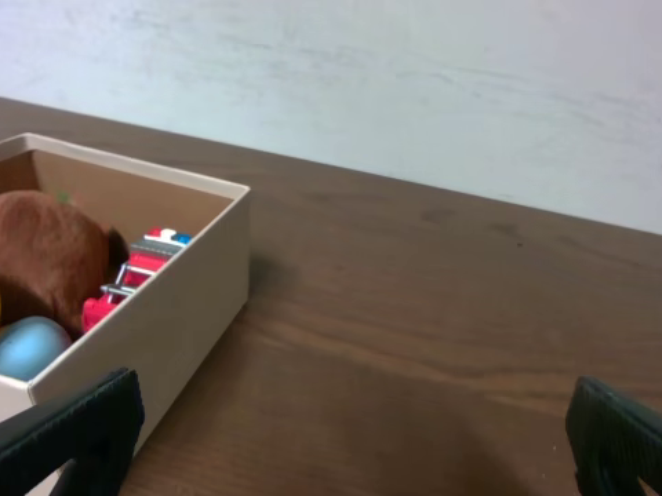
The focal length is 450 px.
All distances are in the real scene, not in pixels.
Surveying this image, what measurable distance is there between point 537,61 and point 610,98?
0.094 meters

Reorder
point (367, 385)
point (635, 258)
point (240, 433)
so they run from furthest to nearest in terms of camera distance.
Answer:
point (635, 258), point (367, 385), point (240, 433)

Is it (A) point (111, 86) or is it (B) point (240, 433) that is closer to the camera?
(B) point (240, 433)

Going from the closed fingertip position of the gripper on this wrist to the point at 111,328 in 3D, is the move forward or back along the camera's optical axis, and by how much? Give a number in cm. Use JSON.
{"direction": "forward", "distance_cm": 9.9}

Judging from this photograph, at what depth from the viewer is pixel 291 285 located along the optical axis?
15.32 inches

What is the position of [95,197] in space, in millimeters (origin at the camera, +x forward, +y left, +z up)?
(344, 178, 38)

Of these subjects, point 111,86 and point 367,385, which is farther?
point 111,86

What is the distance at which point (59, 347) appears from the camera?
245 mm

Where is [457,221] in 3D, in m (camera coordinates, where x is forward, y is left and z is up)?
(0.521, -0.149, 0.032)

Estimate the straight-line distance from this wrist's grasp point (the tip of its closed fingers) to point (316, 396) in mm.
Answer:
211

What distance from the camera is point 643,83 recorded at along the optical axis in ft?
1.559

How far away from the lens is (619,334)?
0.382m

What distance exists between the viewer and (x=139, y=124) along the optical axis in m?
0.652

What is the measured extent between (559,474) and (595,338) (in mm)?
154

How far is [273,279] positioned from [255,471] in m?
0.175

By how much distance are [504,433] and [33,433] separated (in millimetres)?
282

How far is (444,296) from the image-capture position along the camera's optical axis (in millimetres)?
399

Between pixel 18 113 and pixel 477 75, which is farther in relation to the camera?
pixel 18 113

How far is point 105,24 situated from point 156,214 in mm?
402

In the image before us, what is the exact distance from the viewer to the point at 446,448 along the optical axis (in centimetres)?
27.2

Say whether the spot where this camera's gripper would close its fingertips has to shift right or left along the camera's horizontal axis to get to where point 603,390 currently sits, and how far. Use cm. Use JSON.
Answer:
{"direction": "right", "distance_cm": 4.7}

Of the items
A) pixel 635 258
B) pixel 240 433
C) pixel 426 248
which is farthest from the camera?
pixel 635 258

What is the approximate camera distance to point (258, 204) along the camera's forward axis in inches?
19.61

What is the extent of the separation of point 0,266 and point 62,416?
22.4 centimetres

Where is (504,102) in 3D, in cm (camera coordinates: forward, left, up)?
(51.8, -20.4, 17.2)

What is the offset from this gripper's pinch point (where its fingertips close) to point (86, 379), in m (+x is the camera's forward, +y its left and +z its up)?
(0.092, 0.104, -0.020)

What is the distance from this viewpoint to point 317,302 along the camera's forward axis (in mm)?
374
